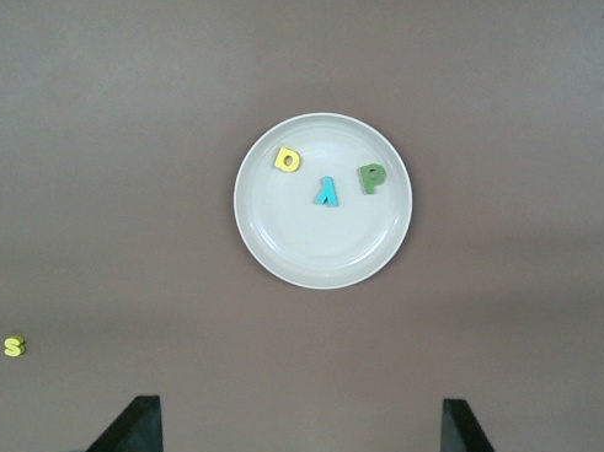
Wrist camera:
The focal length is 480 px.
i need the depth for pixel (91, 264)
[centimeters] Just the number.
59.5
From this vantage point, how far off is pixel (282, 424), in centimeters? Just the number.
61.5
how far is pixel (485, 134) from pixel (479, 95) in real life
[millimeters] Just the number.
44
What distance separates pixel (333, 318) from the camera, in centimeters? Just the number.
58.0
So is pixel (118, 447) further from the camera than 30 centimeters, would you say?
No.
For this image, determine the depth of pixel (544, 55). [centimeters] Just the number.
50.1
